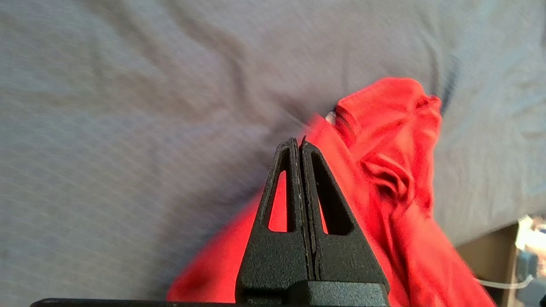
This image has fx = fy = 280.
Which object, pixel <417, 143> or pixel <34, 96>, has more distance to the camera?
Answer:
Pixel <417, 143>.
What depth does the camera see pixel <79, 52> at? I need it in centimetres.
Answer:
15.6 centimetres.
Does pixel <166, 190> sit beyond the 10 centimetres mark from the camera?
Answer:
Yes.
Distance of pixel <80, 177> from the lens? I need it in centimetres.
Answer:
16.4 centimetres.
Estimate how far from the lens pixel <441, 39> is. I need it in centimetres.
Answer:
38.4 centimetres.
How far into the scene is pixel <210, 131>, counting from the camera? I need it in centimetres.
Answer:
21.1 centimetres.
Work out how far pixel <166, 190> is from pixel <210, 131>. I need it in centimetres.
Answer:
5.3 centimetres.
